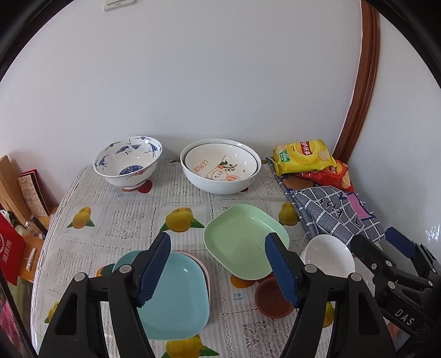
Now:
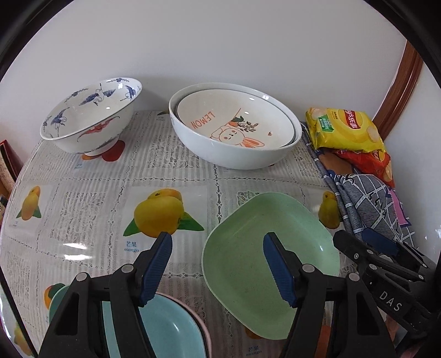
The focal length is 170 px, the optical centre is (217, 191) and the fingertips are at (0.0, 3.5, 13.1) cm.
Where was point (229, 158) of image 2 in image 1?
[217, 188]
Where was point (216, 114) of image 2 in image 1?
[209, 161]
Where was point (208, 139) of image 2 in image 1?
[204, 179]
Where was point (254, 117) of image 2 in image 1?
[233, 160]
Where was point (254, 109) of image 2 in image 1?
[233, 155]
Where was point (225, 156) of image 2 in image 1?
[215, 187]
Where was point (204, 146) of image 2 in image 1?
[202, 183]
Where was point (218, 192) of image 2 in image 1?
[211, 207]
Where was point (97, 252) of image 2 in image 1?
[143, 241]
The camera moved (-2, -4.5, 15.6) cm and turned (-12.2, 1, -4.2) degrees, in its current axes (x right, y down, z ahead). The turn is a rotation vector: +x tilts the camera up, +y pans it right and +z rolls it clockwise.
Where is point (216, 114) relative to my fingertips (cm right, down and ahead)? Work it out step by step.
Same point in image 1: (209, 161)
Lens distortion: small
Without the rotation = (209, 161) rotated by (12.2, -1, 4.2) degrees = (209, 121)
Disparity in x = 209 - 216 = -7 px, too small to triangulate
Estimated depth ~ 28.4 cm
Right of the camera ~ -0.3 cm
Down from the camera ~ -13.9 cm
From the fingertips = (right, down, depth) - fingertips = (-0.3, -13.9, 28.4) - (0.0, 3.5, 13.1) = (-0.3, -17.4, 15.3) cm
Between the fingers? no
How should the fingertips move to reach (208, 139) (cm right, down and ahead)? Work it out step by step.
Same point in image 1: (204, 179)
Lens distortion: small
Without the rotation = (204, 179) rotated by (12.2, -1, 4.2) degrees = (203, 140)
Disparity in x = 203 - 208 = -5 px, too small to triangulate
Estimated depth ~ 16.7 cm
Right of the camera ~ -1.0 cm
Down from the camera ~ -5.3 cm
From the fingertips = (right, down, depth) - fingertips = (-1.0, -5.3, 16.7) - (0.0, 3.5, 13.1) = (-1.0, -8.8, 3.6) cm
Between the fingers? no
